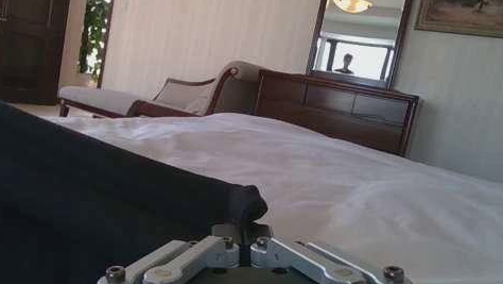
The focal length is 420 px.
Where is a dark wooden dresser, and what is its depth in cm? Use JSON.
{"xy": [366, 116], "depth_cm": 285.6}
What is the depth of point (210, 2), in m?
3.999
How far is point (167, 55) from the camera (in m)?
4.273
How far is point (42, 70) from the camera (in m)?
5.029
